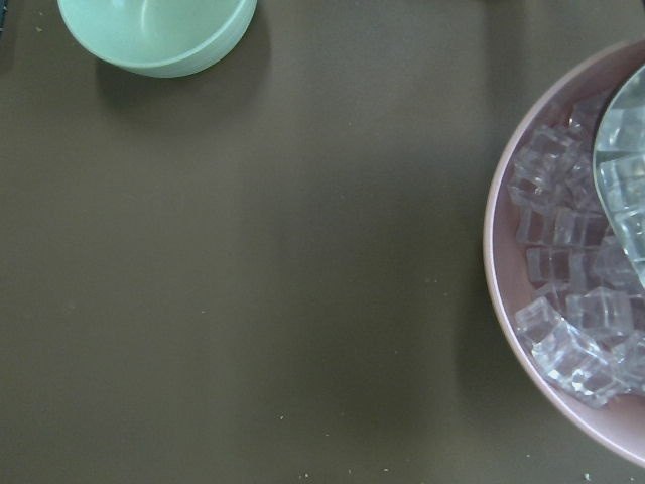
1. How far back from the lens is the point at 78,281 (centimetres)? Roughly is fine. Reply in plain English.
The estimated depth of the point at 78,281 from the camera is 34 centimetres.
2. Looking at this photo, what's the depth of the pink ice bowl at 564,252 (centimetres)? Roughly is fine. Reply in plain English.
The distance from the camera to the pink ice bowl at 564,252 is 26 centimetres.
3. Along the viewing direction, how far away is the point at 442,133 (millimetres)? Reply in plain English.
The estimated depth of the point at 442,133 from the camera is 312 millimetres.
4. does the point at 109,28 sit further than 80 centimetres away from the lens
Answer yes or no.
no
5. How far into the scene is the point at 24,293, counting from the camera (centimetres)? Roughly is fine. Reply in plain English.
The point at 24,293 has a depth from the camera of 35 centimetres.
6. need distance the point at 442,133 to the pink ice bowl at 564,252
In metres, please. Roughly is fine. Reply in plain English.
The point at 442,133 and the pink ice bowl at 564,252 are 0.11 metres apart.
